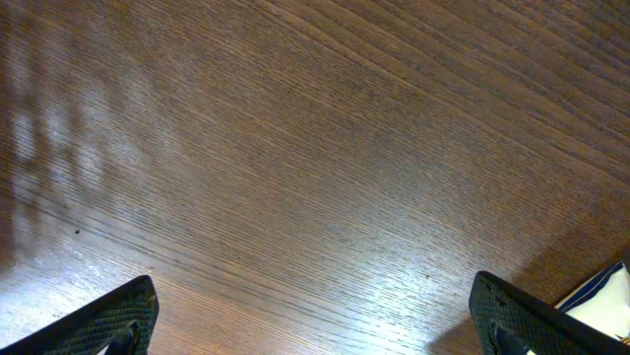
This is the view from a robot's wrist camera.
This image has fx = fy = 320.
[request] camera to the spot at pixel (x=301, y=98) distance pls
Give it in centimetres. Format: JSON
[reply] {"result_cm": 15.5}
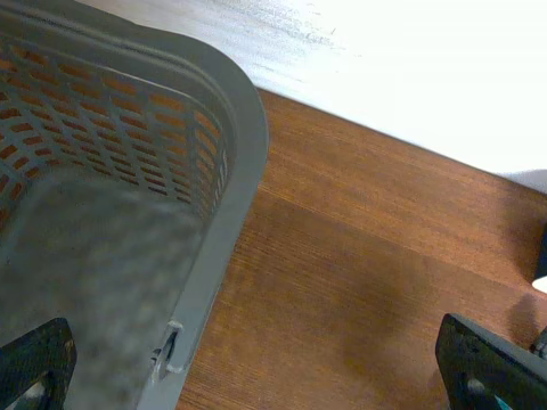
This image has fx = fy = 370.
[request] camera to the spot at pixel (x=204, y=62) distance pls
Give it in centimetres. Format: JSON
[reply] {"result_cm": 22.2}
